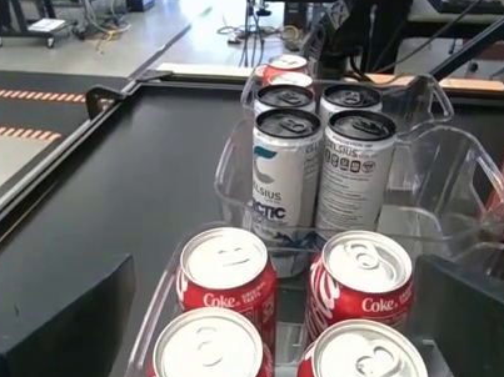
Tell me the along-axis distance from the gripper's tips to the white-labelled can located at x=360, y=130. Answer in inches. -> ~8.7 in
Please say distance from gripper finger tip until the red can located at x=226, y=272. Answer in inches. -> ~5.4 in
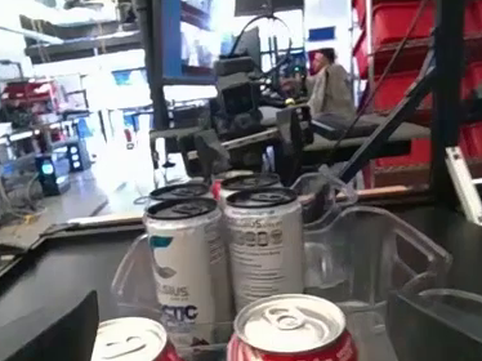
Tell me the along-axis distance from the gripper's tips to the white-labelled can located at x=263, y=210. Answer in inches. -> ~7.0 in
